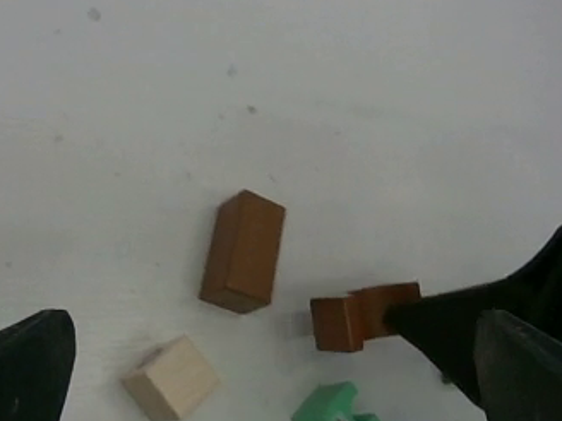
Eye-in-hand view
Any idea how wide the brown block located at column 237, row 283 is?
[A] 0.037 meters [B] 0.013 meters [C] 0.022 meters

[A] 0.037 meters

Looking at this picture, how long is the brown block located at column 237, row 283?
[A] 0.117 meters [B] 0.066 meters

[B] 0.066 meters

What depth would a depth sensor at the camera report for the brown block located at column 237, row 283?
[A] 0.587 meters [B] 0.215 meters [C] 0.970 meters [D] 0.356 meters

[D] 0.356 meters

